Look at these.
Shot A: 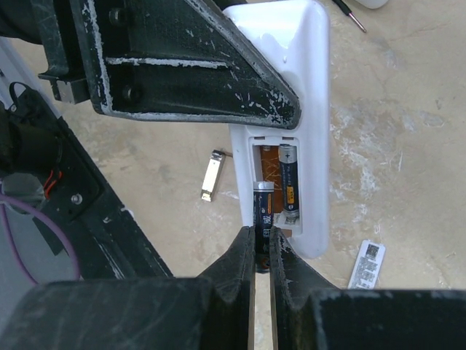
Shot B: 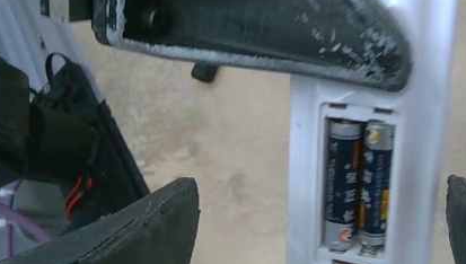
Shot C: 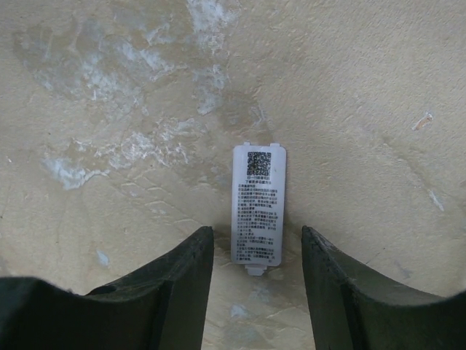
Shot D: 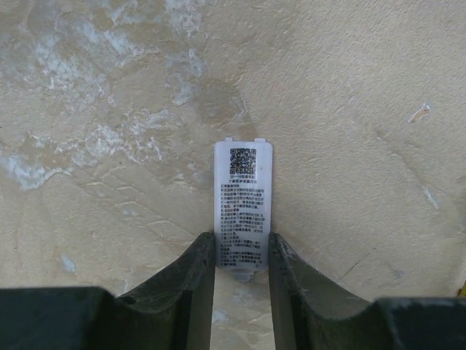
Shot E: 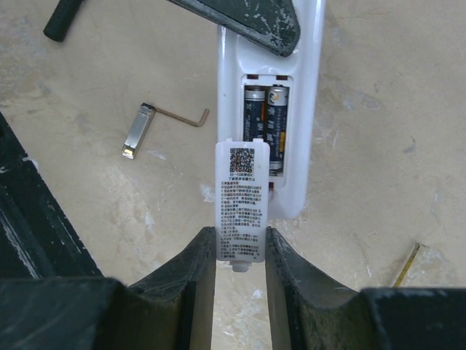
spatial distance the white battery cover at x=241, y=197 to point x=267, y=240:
2.2 cm.
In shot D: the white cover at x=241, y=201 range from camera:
14.2 cm.
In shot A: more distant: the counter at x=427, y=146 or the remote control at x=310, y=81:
The counter.
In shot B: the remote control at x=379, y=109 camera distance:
13.2 cm.
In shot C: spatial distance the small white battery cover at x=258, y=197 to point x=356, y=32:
8.2 cm.
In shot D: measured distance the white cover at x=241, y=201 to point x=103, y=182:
6.1 cm.
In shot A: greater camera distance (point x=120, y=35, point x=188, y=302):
Point x=120, y=35.
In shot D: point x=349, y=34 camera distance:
12.5 cm.
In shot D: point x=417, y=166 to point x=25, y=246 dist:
18.0 cm.
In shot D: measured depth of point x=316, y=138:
13.7 cm.
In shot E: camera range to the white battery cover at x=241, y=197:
14.1 cm.
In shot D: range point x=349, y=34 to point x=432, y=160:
6.2 cm.
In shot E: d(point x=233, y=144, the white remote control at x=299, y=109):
4.0 cm.
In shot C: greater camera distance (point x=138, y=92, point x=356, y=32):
Point x=138, y=92.
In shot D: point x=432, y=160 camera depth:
13.6 cm.
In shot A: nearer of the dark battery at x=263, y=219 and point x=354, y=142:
The dark battery at x=263, y=219.
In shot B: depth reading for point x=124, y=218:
11.2 cm.
